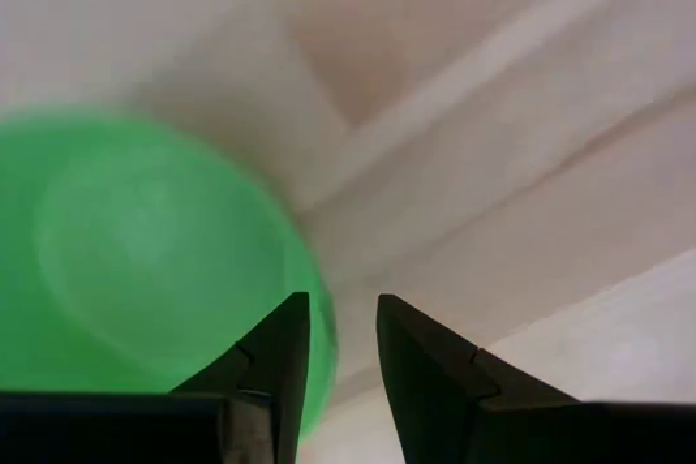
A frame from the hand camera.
Q1. Find: distance between gripper tips and the green bowl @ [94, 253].
A1. 106 mm in a straight line.

